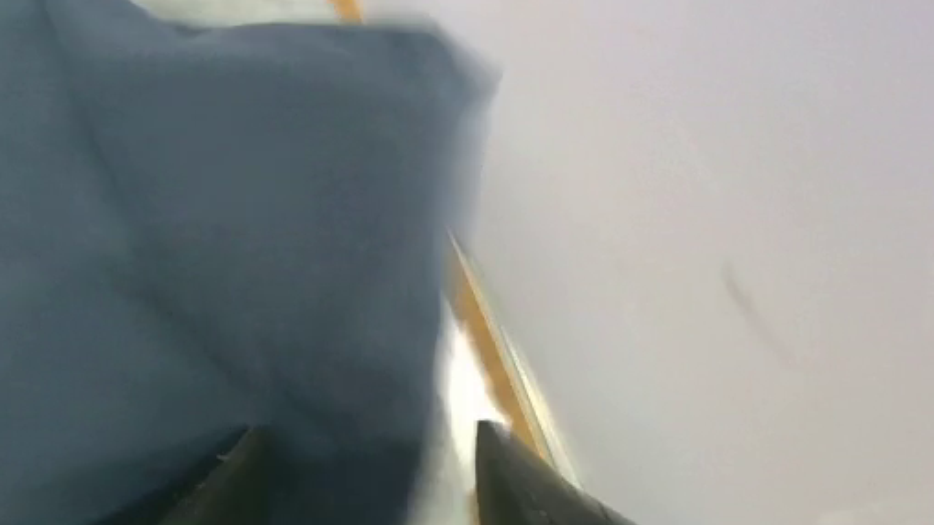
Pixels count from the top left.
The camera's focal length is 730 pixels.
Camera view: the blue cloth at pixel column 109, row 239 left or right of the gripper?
Left.

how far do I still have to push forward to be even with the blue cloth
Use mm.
27 mm.

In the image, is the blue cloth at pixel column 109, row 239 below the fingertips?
No.

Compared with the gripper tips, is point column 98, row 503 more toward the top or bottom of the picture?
Bottom.

